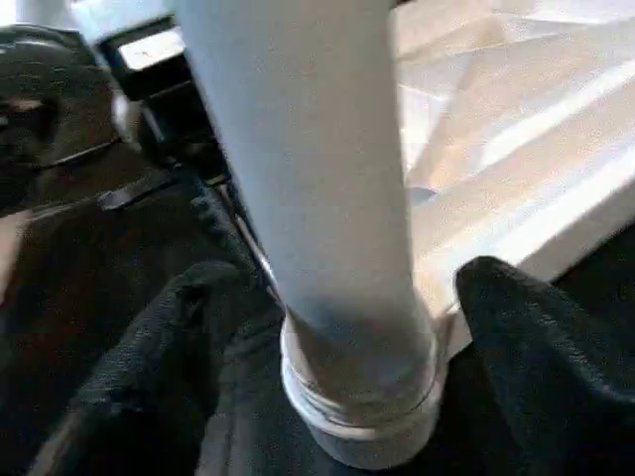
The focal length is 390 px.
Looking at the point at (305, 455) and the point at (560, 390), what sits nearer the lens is the point at (560, 390).
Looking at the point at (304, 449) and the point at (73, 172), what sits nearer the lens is the point at (304, 449).
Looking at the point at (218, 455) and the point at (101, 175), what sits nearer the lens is the point at (218, 455).
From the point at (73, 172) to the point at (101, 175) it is 3.8 cm.
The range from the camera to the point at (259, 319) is 21.2 cm.
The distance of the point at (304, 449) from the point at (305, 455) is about 0.2 cm.
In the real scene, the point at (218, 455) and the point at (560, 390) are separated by 14.4 cm, point to point.
